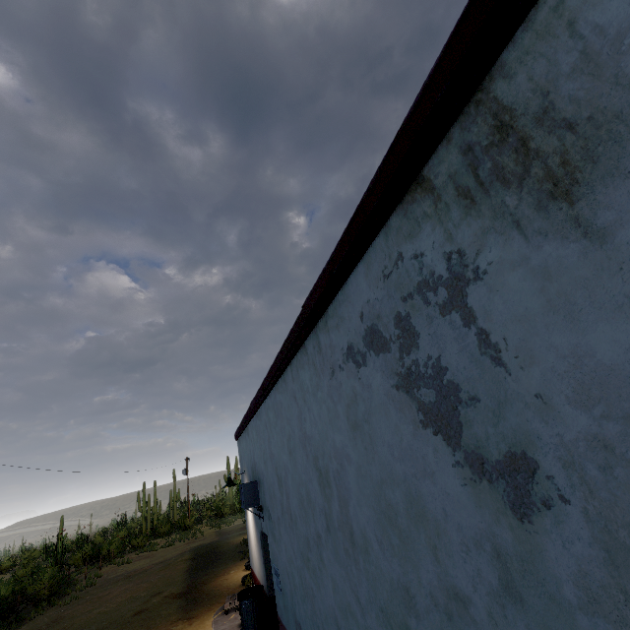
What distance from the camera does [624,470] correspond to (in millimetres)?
1000

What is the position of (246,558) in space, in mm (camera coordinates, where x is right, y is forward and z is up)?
(-3288, 15141, -11710)

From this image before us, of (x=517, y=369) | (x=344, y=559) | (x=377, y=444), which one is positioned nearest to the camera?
(x=517, y=369)

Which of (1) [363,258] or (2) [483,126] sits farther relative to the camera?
(1) [363,258]

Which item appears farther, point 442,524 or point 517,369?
point 442,524

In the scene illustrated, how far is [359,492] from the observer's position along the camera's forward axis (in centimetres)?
273

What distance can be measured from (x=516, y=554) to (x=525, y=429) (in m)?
0.58

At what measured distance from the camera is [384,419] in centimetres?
229

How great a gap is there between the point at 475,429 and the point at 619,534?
1.87 feet

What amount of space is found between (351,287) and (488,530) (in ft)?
5.80

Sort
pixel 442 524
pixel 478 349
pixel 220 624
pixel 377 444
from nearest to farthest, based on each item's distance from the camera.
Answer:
pixel 478 349 < pixel 442 524 < pixel 377 444 < pixel 220 624

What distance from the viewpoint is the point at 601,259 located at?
102 centimetres

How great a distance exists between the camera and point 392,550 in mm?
2303

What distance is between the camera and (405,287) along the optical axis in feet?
6.48

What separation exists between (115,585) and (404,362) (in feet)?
77.8

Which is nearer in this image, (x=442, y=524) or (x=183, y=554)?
(x=442, y=524)

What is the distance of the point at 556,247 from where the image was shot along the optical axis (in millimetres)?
1145

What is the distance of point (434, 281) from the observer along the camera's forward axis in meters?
1.73

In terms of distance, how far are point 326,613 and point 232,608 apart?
8.39 meters

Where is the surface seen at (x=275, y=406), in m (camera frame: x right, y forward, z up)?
(-0.71, 5.63, -1.63)

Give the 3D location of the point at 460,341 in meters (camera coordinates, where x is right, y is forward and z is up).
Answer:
(0.73, 1.59, -0.13)

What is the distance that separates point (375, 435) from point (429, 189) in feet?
5.80

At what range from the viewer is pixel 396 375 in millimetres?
2123
